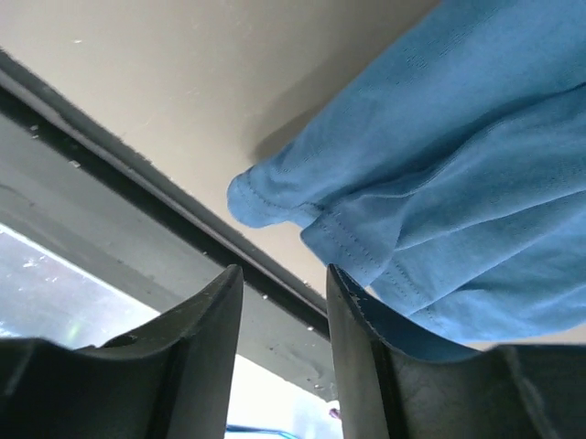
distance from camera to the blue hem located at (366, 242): 14.9 centimetres
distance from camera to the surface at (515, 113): 11.1 centimetres
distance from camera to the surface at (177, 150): 16.9 centimetres
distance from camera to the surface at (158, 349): 6.5 centimetres
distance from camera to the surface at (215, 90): 13.9 centimetres
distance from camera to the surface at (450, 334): 19.9 centimetres
